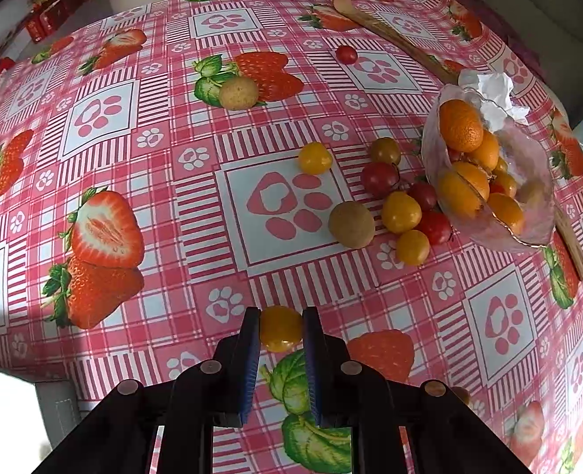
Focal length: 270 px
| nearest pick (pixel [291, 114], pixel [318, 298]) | pixel [318, 298] |
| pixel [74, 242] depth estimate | 132 mm |
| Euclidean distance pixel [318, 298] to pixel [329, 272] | 15 mm |
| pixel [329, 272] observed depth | 146 mm |
